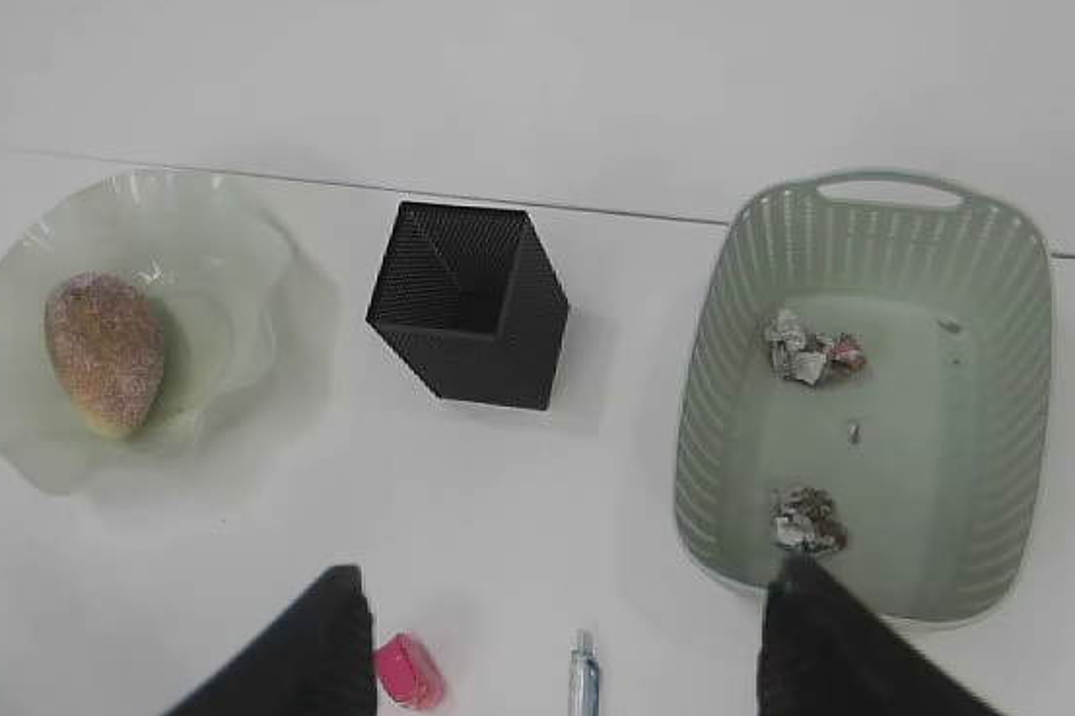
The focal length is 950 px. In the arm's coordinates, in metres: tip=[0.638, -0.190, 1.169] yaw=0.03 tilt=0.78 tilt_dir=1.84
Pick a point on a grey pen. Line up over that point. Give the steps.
Grey pen: at (582, 687)
Going straight down, the gripper lands at: (722, 676)
Offset right in the image ≈ -0.072 m
Offset up in the image ≈ -0.005 m
Image right, in the arm's axes = (cos(yaw), sin(yaw)) = (cos(0.03), sin(0.03)) = (1.000, 0.030)
Image up, in the arm's axes = (-sin(yaw), cos(yaw)) = (-0.030, 1.000)
Move = offset right * image right + offset up * image up = -0.072 * (1.000, 0.030) + (-0.005) * (-0.030, 1.000) = (-0.072, -0.007) m
New position = tip + move = (0.638, -0.190) + (-0.072, -0.007) = (0.566, -0.197) m
Length of the move = sqrt((-0.072)^2 + (-0.007)^2) = 0.072 m
Lined up already (within 0.02 m)? 0.072 >= 0.02, so no
